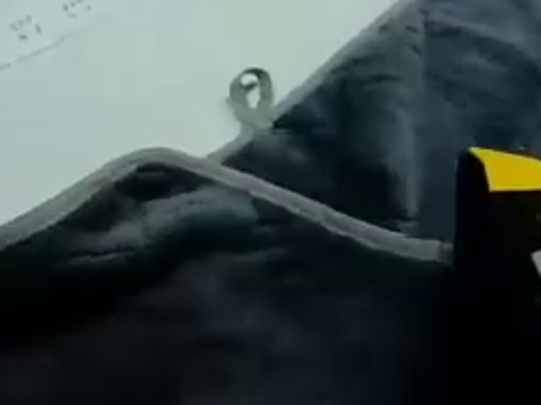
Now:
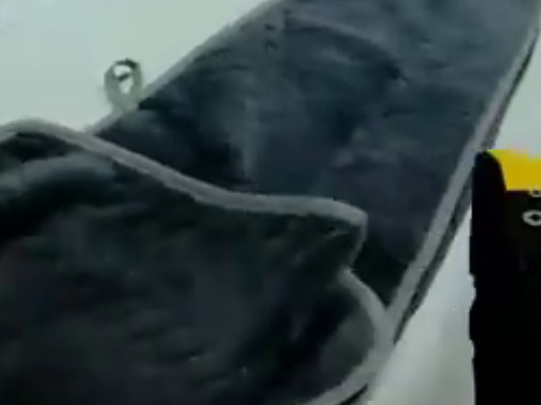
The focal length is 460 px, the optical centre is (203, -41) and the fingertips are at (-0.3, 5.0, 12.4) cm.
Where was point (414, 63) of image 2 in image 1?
out of view
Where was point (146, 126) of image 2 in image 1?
[282, 150]
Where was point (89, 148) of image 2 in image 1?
[223, 181]
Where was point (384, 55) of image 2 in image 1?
[527, 60]
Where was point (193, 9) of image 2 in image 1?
[317, 7]
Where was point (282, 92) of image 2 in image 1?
[434, 105]
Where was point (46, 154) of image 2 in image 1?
[171, 191]
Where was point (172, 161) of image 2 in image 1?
[319, 194]
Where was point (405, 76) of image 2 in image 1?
out of view
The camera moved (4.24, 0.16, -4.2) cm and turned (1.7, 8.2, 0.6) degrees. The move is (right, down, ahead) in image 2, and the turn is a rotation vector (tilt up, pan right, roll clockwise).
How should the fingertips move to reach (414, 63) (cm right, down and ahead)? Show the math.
Same point in image 1: out of view, so can't triangulate
Depth by eye ≈ 27.3 cm
Right of the camera ≈ 13.8 cm
Down from the camera ≈ 6.8 cm
Offset = (right, down, depth) - fingertips = (13.8, 6.8, 27.3) - (-0.3, 5.0, 12.4) = (14.1, 1.8, 14.9) cm
Between the fingers? no
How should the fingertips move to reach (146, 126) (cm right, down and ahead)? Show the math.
Same point in image 1: (282, 150)
Lens distortion: too large to triangulate
Depth by eye ≈ 24.4 cm
Right of the camera ≈ -3.2 cm
Down from the camera ≈ 9.4 cm
Offset = (right, down, depth) - fingertips = (-3.2, 9.4, 24.4) - (-0.3, 5.0, 12.4) = (-2.9, 4.4, 12.0) cm
Between the fingers? no
